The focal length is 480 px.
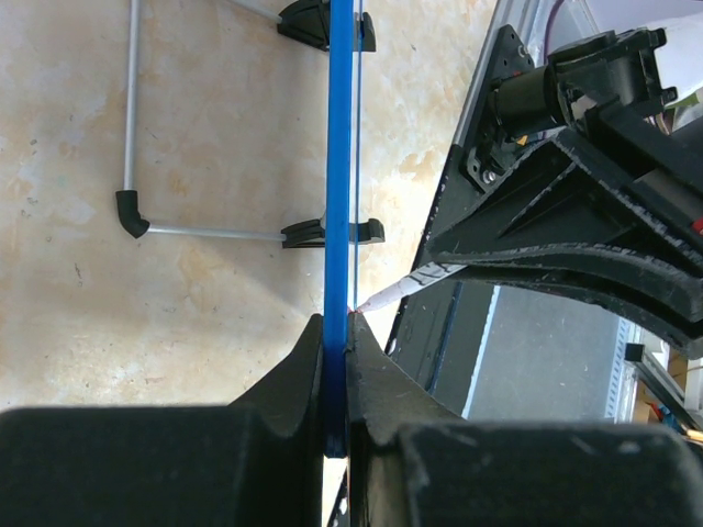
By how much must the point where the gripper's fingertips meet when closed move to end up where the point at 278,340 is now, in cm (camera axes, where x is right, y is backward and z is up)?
(-4.5, -16.7, -3.2)

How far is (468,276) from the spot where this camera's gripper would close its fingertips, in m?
0.113

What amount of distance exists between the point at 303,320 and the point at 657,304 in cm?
21.1

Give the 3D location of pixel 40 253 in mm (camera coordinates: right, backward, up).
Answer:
(-150, -222, 5)

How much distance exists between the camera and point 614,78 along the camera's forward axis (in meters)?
0.392

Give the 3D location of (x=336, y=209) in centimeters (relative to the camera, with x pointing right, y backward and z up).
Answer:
(-0.4, -11.6, 1.3)

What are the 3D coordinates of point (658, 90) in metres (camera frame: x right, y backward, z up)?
(0.245, -0.383, 0.138)

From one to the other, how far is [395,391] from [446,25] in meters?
0.463

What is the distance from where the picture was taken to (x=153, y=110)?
0.262m

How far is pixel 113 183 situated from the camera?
0.809 ft

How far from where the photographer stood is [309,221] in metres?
0.328

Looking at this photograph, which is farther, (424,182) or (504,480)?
(424,182)

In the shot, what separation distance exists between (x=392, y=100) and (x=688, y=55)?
229 mm

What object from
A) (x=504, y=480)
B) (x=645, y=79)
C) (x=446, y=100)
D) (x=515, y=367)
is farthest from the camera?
(x=515, y=367)

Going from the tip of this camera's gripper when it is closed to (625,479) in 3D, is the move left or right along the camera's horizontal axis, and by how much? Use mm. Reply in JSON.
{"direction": "right", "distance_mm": 22}

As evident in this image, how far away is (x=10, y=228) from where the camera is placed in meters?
0.214

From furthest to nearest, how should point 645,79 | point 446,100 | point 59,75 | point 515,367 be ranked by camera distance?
1. point 515,367
2. point 446,100
3. point 645,79
4. point 59,75

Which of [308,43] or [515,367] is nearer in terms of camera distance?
[308,43]

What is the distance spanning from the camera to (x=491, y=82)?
1.619 feet

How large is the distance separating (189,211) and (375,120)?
182mm

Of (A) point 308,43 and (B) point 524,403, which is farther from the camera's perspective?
(B) point 524,403

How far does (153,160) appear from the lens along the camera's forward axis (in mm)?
261

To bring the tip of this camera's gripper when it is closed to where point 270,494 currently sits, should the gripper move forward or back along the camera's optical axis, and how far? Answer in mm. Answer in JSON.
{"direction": "back", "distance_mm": 112}

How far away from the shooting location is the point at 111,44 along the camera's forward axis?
9.75 inches

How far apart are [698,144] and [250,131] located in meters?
0.236

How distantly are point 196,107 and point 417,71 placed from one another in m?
0.228

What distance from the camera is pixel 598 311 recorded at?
0.696 metres
